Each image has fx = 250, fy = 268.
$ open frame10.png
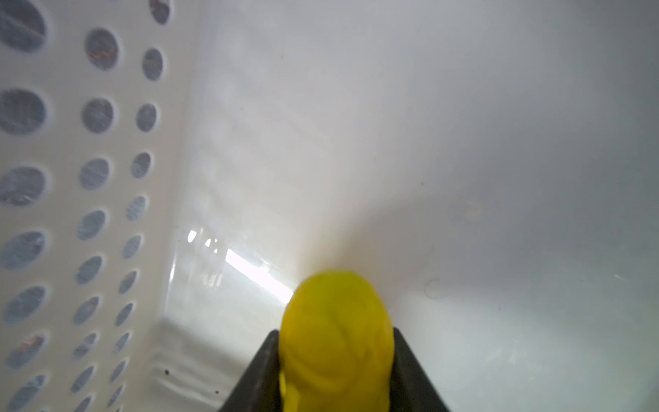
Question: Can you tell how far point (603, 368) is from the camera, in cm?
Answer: 11.2 cm

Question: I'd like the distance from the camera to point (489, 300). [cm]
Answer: 10.6 cm

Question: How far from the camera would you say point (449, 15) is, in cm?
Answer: 8.1 cm

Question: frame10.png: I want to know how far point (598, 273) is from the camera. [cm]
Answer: 9.9 cm

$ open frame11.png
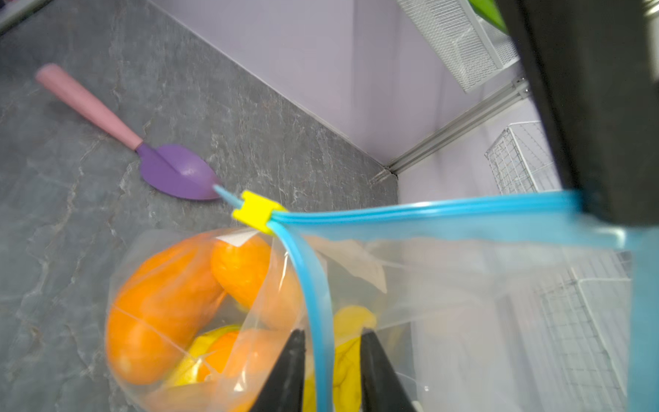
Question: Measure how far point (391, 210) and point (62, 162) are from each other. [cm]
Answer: 36.9 cm

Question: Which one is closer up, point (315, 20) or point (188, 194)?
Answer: point (188, 194)

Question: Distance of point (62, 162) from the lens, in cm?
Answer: 27.2 cm

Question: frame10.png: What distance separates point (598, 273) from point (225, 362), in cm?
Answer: 17.2 cm

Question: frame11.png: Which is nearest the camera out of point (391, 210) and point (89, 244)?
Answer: point (391, 210)

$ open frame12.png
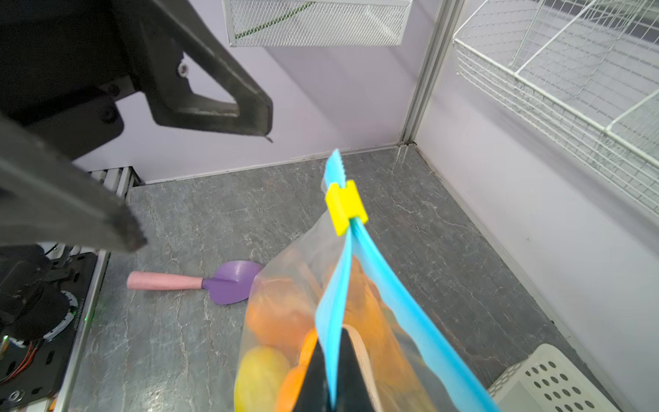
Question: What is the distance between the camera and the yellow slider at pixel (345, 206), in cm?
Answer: 10.0 cm

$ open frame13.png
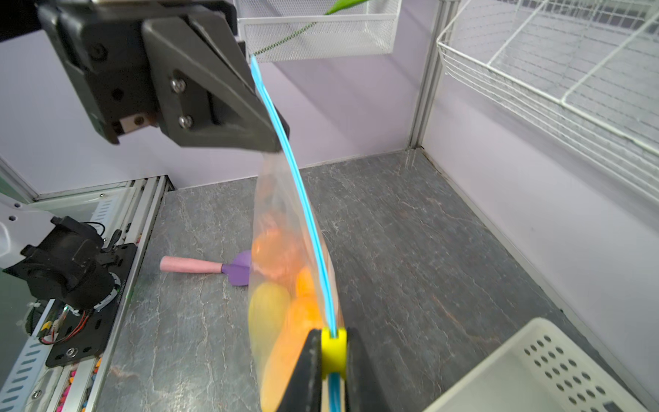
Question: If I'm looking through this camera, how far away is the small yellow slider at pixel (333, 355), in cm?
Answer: 7.9 cm

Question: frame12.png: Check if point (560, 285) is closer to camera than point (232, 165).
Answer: yes

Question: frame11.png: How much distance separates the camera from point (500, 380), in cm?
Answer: 41.0 cm

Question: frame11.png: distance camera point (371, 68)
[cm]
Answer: 53.9 cm

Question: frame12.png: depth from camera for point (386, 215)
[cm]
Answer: 54.1 cm

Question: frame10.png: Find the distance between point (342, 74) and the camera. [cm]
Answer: 8.8 cm

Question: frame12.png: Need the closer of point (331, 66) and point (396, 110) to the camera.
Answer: point (331, 66)

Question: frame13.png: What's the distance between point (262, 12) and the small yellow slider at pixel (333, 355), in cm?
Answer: 56.2 cm

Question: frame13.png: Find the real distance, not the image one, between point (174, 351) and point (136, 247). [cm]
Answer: 24.4 cm

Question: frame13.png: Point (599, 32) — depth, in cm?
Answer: 32.3 cm

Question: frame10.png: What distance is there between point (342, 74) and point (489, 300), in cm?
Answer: 10.5 cm

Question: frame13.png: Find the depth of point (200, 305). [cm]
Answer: 42.9 cm

